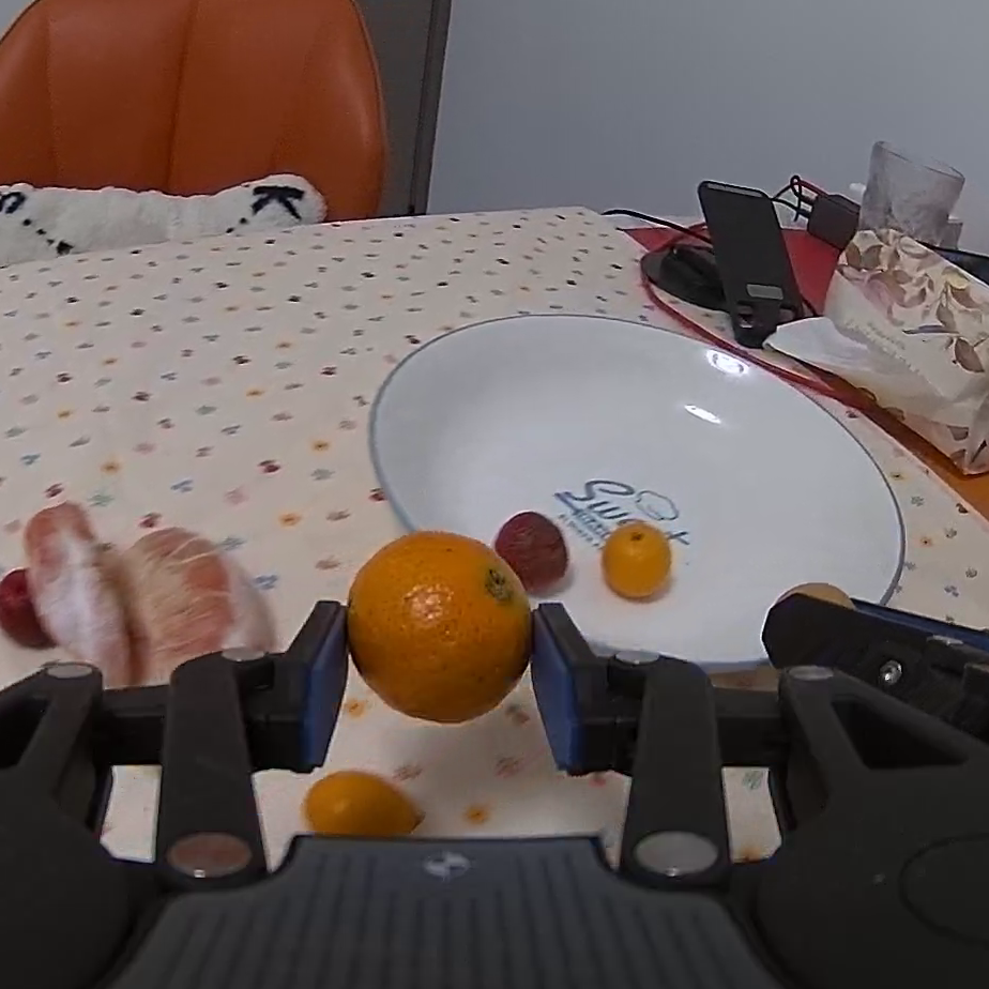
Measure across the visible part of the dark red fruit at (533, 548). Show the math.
Actual size ~ 2.7 cm
Endpoints: (510, 519), (559, 580)
Apparent size = sqrt((559 - 510)**2 + (580 - 519)**2) = 78 px
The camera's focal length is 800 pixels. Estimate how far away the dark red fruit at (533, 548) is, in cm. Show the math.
Depth = focal length * actual size / apparent size = 800 * 2.7 / 78 = 27.7 cm
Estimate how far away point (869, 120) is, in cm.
83.6
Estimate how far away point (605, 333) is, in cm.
36.4
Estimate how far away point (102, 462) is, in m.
0.303
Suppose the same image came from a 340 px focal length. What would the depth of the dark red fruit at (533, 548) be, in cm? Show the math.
Depth = focal length * actual size / apparent size = 340 * 2.7 / 78 = 11.8 cm
